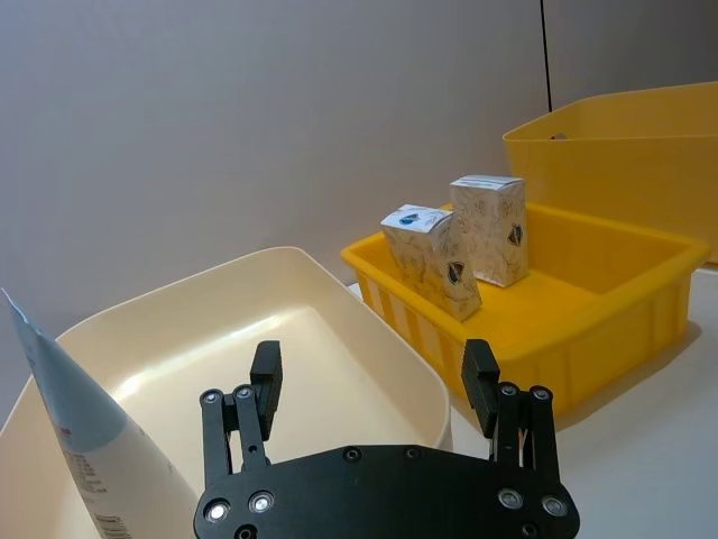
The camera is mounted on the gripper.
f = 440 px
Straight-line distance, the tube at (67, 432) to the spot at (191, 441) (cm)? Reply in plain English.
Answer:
The 3D distance between the tube at (67, 432) and the spot at (191, 441) comes to 17.8cm.
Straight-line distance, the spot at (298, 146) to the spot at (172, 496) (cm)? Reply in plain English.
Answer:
The 3D distance between the spot at (298, 146) and the spot at (172, 496) comes to 34.2cm.
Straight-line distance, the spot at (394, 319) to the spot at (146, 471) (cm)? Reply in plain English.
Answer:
The 3D distance between the spot at (394, 319) and the spot at (146, 471) comes to 22.1cm.
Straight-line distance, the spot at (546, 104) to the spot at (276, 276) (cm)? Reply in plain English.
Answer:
The 3D distance between the spot at (546, 104) and the spot at (276, 276) comes to 41.0cm.
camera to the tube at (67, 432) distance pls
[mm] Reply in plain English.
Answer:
The z-distance from the camera to the tube at (67, 432) is 184mm.
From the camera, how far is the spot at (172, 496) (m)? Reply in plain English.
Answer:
Measured from the camera, the spot at (172, 496) is 0.224m away.
